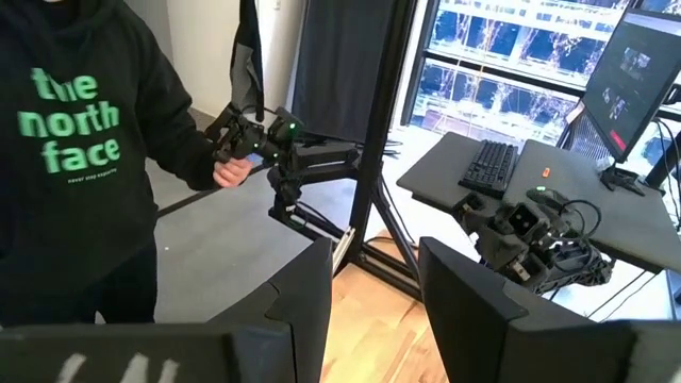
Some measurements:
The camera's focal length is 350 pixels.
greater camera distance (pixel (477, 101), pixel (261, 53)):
pixel (477, 101)
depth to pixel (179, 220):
2.23 m
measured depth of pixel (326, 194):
2.79 m
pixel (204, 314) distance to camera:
1.68 m
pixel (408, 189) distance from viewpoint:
1.16 m
